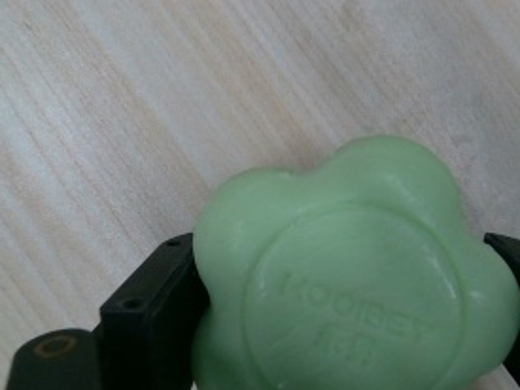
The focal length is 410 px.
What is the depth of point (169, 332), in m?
0.068
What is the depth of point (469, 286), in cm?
6.0
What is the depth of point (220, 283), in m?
0.064
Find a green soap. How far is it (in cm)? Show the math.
Pixel: (364, 315)
Endpoints: (210, 295), (519, 295)
Apparent size = 519 - 210 = 309 px
True size ≈ 4.9 cm
Distance from the camera = focal length × true size / apparent size = 410 × 4.9 / 309 = 6.5 cm
